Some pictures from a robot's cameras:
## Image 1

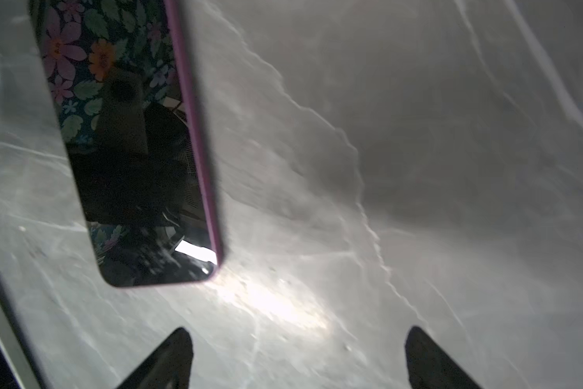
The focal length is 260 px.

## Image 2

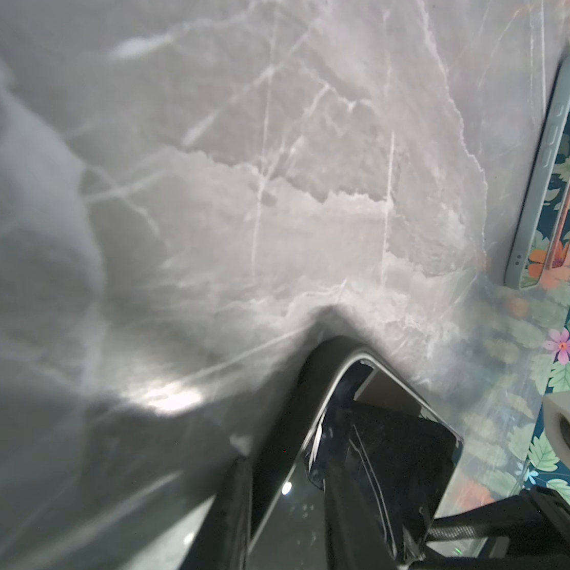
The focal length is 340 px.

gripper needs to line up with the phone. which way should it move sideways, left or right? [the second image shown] right
